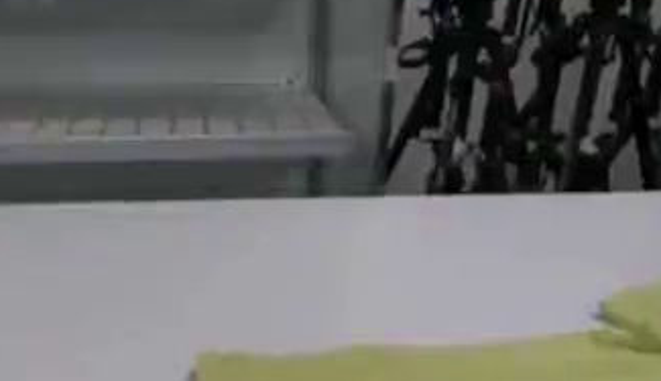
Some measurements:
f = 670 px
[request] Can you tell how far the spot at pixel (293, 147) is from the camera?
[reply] 1104 mm
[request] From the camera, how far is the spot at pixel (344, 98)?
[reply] 1210 mm
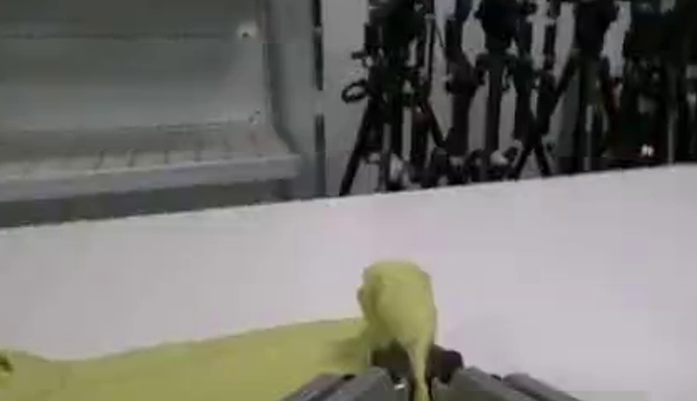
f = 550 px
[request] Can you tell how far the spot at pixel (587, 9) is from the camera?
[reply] 1329 mm
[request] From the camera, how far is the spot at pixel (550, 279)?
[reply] 404 mm
